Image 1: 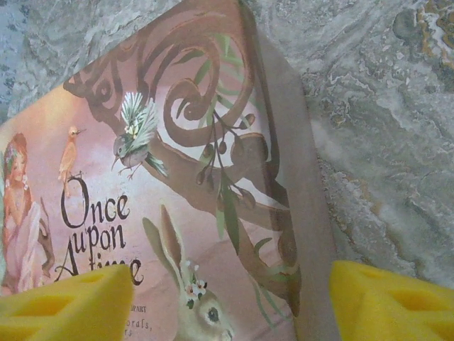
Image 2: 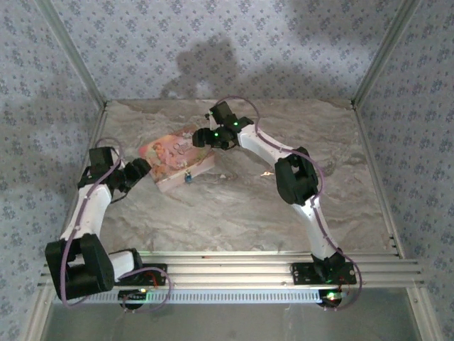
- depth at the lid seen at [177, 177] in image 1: 10.6 centimetres
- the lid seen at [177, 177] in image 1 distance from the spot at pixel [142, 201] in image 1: 2.1 centimetres
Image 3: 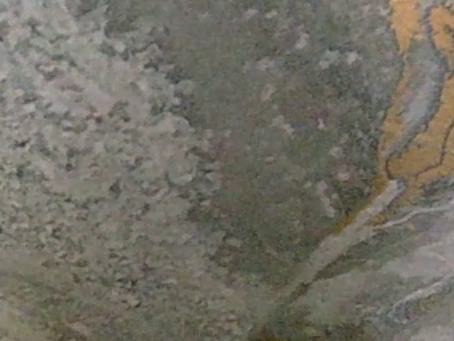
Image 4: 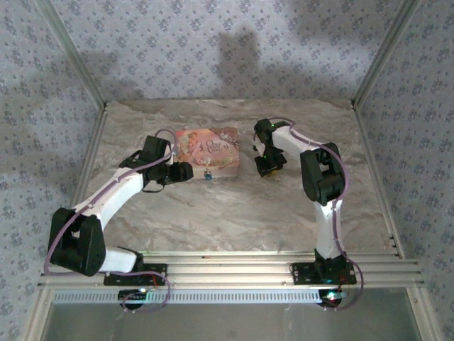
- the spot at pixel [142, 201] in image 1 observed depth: 11.5 centimetres
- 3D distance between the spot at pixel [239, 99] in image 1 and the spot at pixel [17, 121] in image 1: 16.8 centimetres
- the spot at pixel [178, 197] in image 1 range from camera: 10.5 centimetres
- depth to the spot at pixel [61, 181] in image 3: 7.7 centimetres
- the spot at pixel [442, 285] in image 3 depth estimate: 9.1 centimetres
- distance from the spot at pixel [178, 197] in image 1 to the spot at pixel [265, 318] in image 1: 5.1 centimetres
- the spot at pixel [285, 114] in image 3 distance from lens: 7.6 centimetres
